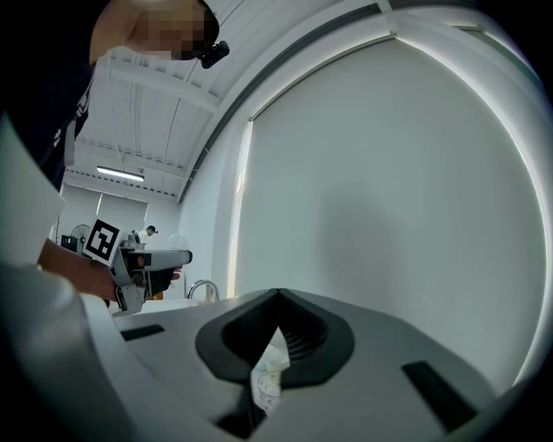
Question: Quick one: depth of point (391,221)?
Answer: around 34.1 cm

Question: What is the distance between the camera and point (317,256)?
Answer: around 50.0 cm

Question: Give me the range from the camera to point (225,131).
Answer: around 132.8 cm

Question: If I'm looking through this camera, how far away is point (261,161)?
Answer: around 92.6 cm

